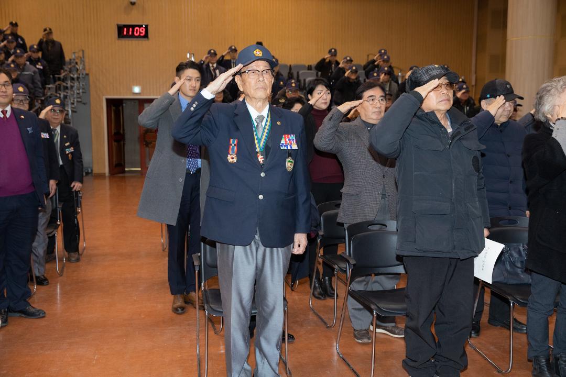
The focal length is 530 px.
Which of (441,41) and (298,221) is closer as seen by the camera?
(298,221)

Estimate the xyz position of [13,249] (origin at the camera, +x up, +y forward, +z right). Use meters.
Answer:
(-0.47, 4.05, -2.06)

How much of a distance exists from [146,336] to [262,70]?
2.19 meters

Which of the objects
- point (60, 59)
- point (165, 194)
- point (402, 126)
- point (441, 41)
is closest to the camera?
point (402, 126)

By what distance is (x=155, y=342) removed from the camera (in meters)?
3.68

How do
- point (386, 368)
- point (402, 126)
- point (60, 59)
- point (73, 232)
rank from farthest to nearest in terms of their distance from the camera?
point (60, 59) > point (73, 232) > point (386, 368) > point (402, 126)

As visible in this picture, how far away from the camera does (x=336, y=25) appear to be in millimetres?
15609

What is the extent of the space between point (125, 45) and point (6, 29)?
10.8ft

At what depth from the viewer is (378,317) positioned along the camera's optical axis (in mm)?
3938

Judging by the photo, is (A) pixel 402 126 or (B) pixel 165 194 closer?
(A) pixel 402 126

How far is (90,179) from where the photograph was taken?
45.4 ft

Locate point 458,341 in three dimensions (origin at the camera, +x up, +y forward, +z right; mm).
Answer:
(-784, 2713, 900)

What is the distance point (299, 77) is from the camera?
1386cm

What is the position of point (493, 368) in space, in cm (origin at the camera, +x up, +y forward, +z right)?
(-112, 328, 131)

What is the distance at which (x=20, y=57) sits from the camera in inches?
413

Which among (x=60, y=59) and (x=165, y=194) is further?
(x=60, y=59)

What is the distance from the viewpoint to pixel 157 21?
14.7 metres

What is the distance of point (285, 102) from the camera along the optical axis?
202 inches

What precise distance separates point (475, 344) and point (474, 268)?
1013mm

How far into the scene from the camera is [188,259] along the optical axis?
4234mm

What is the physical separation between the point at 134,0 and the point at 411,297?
13850 millimetres

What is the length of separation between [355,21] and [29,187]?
43.7 ft

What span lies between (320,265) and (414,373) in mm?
2974
